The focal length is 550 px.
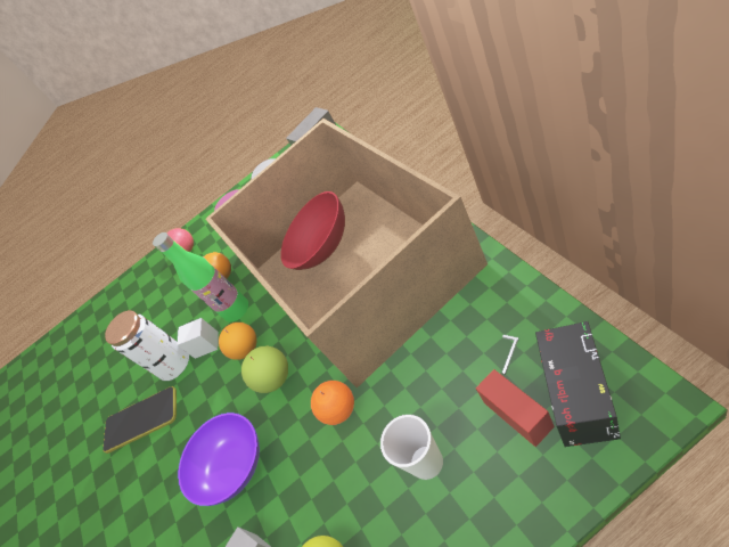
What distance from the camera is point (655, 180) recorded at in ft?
3.412

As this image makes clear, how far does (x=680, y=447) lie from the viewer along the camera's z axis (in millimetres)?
652

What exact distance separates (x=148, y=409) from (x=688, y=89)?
1.065 meters

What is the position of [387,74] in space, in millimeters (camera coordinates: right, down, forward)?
(112, -958, 2637)

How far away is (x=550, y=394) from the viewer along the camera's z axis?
0.675 meters

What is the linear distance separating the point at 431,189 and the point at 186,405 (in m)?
0.594

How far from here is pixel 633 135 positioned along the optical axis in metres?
1.003

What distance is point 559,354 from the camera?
27.55 inches

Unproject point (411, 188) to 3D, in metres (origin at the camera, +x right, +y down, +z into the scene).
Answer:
(0.080, -0.143, 0.925)

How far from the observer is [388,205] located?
43.31 inches

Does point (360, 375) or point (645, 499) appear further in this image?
point (645, 499)

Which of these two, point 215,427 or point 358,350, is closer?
point 358,350

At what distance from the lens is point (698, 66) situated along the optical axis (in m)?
0.785

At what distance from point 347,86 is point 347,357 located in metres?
2.169

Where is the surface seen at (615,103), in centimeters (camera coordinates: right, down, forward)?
(45.2, -30.6, 98.5)

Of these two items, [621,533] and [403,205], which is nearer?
[403,205]

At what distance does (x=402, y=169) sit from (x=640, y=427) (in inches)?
19.83

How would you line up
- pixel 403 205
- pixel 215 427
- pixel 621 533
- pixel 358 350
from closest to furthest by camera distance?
1. pixel 358 350
2. pixel 215 427
3. pixel 403 205
4. pixel 621 533

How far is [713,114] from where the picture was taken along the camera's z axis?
0.821 metres

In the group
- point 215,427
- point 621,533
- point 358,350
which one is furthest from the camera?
point 621,533

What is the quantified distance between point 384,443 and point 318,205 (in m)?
0.522

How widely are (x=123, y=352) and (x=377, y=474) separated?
1.674ft

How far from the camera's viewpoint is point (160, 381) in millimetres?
1077
